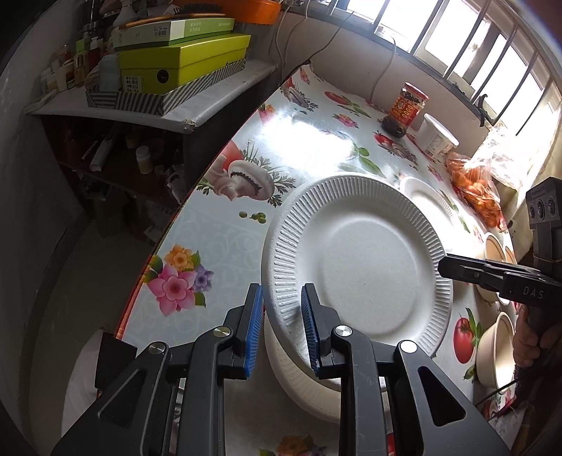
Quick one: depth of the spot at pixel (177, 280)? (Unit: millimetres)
Around 153 millimetres.
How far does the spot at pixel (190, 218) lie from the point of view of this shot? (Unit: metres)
Around 0.178 metres.
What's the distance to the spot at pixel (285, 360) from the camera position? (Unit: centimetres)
Around 13.2 centimetres.
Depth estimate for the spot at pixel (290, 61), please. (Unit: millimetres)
Around 510 millimetres.
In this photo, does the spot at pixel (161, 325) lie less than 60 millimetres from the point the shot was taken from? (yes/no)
No.
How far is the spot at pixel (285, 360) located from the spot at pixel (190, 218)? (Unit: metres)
Around 0.139 metres.
